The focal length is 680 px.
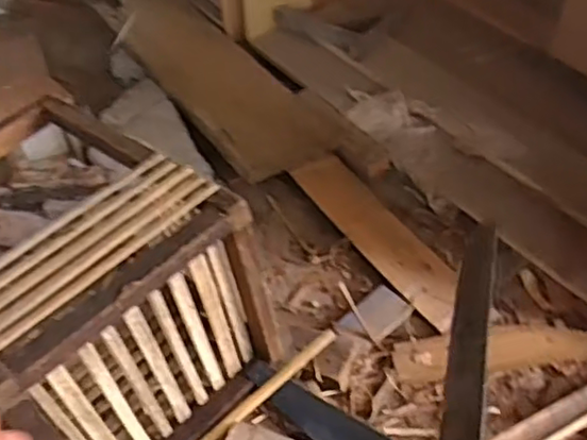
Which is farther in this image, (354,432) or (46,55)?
(46,55)

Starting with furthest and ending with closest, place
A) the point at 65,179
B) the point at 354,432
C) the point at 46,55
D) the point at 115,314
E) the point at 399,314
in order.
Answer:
the point at 46,55 > the point at 65,179 > the point at 399,314 > the point at 354,432 > the point at 115,314

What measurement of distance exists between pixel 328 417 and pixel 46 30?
1.185 metres

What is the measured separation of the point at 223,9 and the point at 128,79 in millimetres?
236

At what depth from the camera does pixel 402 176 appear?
1.136 meters

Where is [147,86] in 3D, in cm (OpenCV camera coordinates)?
(-28.0, -25.4, 130.0)

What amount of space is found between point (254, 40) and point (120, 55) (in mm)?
271

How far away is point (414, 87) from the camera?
4.082 feet

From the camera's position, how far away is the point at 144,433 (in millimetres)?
783

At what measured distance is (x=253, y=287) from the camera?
2.475 feet

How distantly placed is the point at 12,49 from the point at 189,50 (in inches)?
17.98

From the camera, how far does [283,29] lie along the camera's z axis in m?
1.376

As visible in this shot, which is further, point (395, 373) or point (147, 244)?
point (395, 373)

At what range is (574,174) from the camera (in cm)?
108.3

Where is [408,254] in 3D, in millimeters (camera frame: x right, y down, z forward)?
(177, 54, 1037)

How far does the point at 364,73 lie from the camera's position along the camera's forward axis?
1285 millimetres

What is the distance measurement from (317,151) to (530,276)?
1.292ft

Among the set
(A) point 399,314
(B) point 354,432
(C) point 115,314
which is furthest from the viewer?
(A) point 399,314

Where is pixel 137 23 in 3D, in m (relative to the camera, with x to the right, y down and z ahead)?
(-0.323, -0.405, 1.413)

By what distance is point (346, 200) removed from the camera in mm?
1109

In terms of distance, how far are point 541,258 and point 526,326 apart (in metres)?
0.111

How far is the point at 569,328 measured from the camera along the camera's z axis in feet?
3.083
